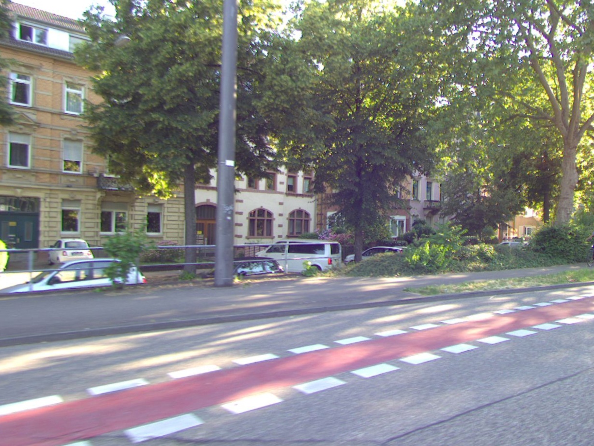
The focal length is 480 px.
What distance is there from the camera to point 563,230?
60.3 ft

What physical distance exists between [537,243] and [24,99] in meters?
33.1

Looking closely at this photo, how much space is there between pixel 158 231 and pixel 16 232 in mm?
8176

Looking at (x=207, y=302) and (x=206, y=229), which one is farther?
(x=206, y=229)

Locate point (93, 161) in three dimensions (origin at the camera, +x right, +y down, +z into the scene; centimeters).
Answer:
(-1257, -371, 3137)

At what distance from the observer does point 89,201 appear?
31.2m

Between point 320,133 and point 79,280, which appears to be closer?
point 79,280

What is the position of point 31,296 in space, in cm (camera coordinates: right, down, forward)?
(-495, 132, 957)

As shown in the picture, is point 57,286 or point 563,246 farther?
point 563,246

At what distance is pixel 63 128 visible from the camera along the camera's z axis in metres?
30.4

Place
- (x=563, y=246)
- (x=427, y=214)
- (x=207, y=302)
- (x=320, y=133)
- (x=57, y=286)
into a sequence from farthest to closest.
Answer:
(x=427, y=214)
(x=320, y=133)
(x=563, y=246)
(x=57, y=286)
(x=207, y=302)

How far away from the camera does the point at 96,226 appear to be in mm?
31533

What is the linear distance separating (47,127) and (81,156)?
2.41 meters

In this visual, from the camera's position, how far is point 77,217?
31.1 metres

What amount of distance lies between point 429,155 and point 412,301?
16.3 metres

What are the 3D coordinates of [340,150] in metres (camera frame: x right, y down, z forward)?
(2.14, -3.36, 23.14)

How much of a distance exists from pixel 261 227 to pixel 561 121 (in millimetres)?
25658

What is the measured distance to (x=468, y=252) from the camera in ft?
53.6

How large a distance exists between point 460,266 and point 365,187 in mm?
10169

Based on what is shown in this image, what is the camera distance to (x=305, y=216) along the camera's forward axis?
41253mm

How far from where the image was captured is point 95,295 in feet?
32.1

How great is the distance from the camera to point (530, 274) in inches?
533

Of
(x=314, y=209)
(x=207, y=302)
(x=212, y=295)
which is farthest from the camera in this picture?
(x=314, y=209)
